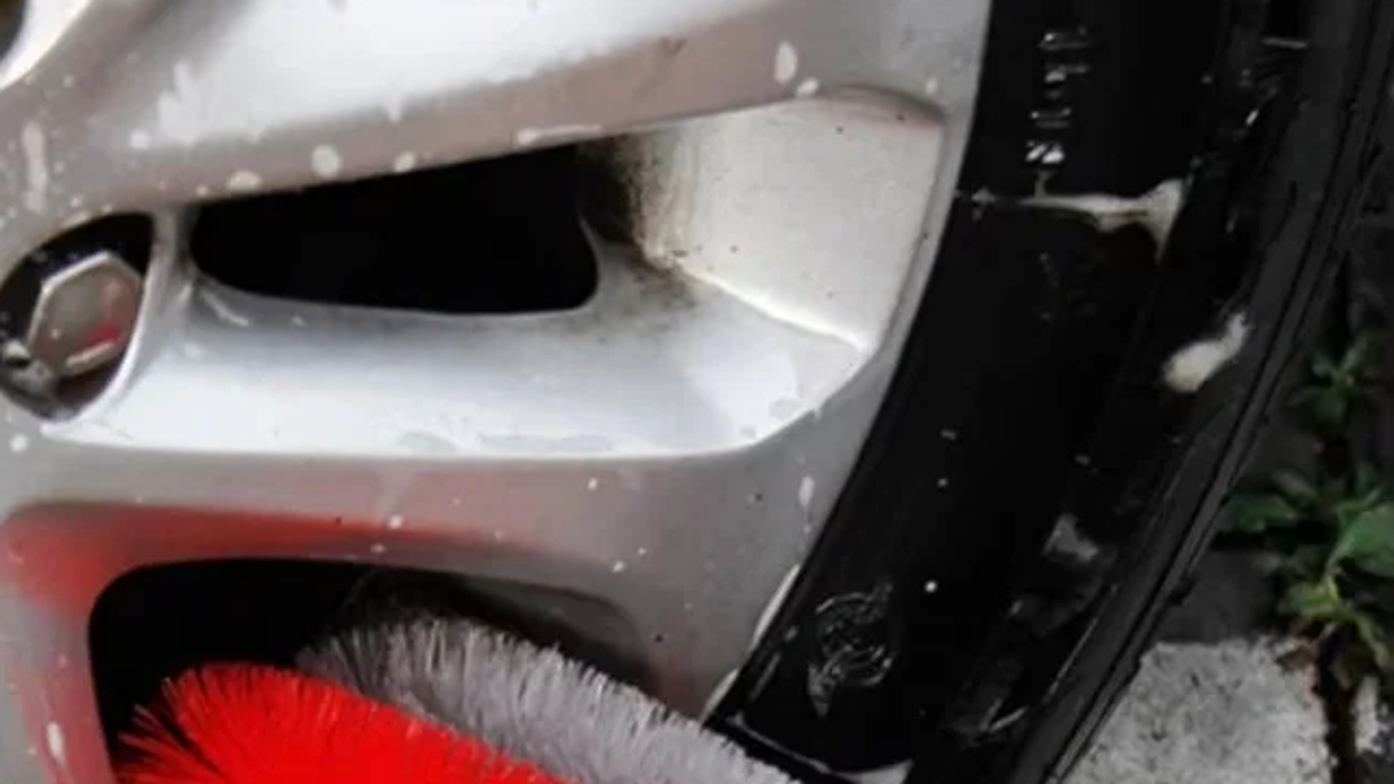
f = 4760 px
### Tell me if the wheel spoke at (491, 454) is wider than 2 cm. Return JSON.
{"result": true}

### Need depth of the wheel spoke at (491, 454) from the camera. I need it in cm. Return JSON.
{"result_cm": 71.2}

